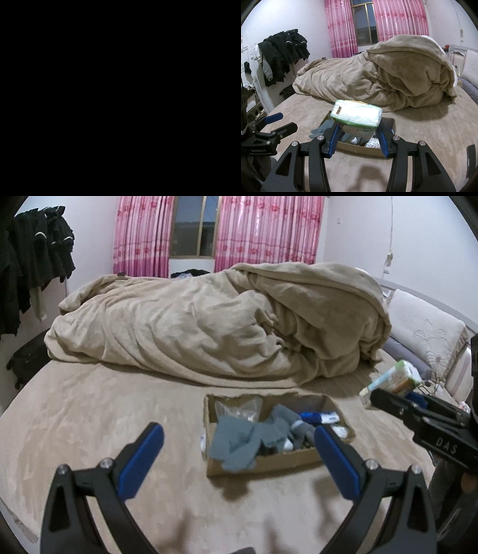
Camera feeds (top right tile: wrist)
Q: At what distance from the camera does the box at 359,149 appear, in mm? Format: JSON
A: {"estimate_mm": 227}
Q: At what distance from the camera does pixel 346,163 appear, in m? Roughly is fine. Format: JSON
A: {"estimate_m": 0.23}
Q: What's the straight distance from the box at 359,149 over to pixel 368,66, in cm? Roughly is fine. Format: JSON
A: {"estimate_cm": 37}
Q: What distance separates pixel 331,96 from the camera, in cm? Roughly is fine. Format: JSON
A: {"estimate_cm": 52}
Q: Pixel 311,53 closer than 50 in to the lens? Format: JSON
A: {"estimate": false}
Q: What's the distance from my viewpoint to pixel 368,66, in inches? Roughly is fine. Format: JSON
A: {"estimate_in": 17}
